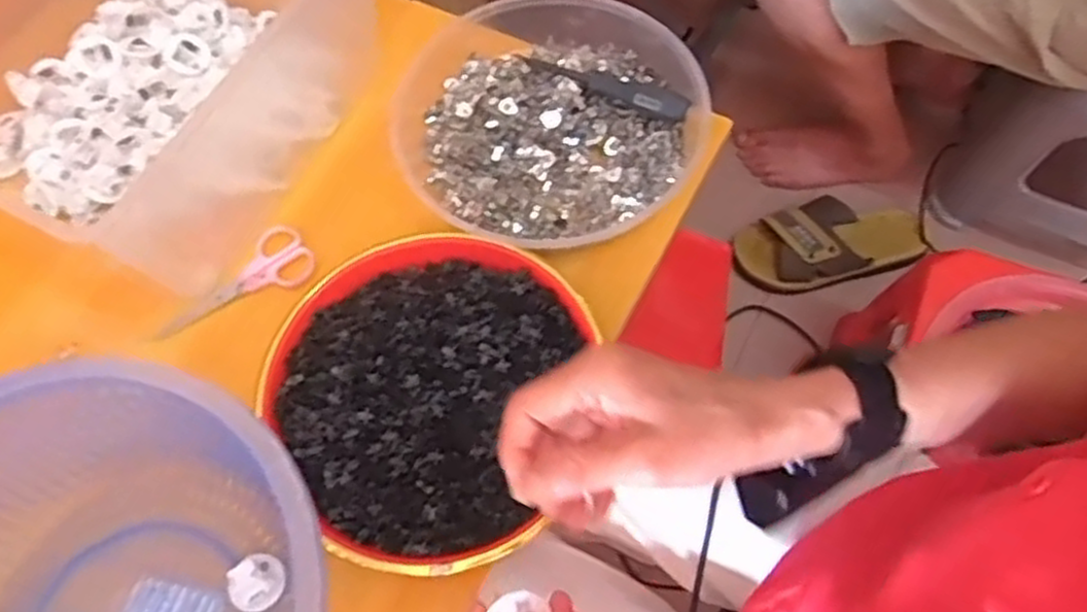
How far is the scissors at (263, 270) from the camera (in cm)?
57.1
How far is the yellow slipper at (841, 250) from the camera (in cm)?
107.8
